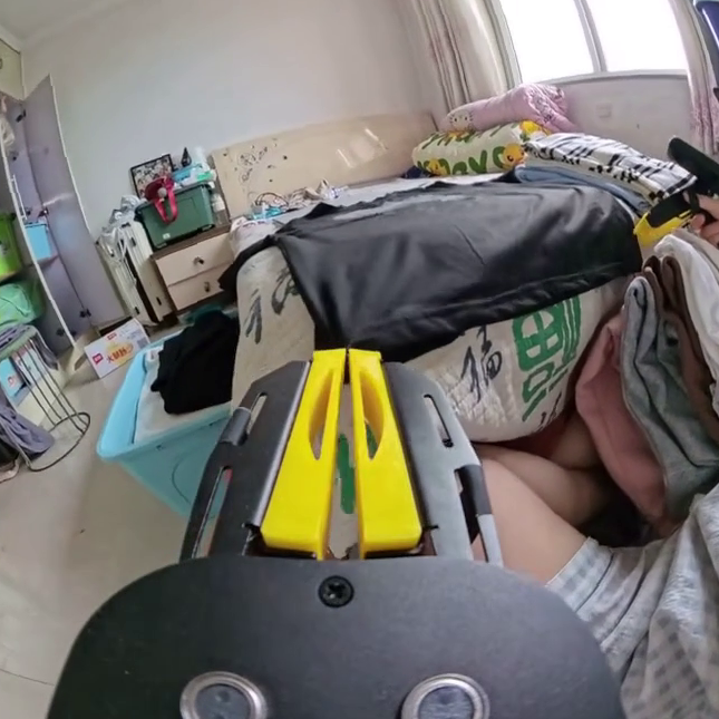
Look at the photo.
From the viewpoint of this photo, pixel [348, 124] is 11 ft away.
Between pixel [556, 158] and pixel [220, 161], the greater distance from the camera belongs to pixel [220, 161].
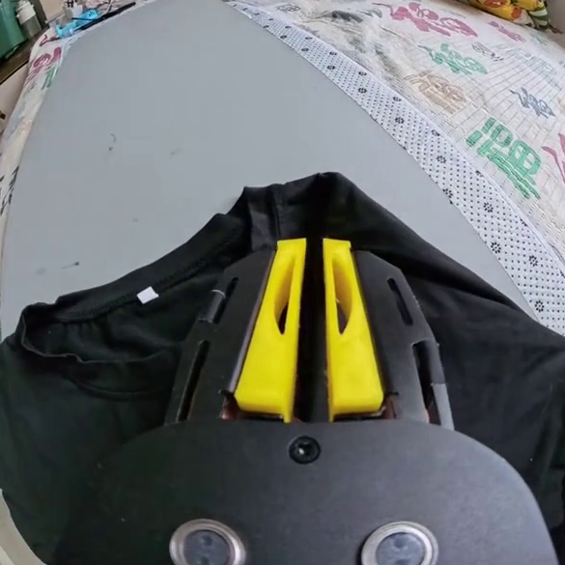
From the viewpoint of this photo, pixel [172, 231] is 1 ft away.
Between pixel [211, 245] and pixel [254, 0], the greater distance from the camera belongs to pixel [254, 0].
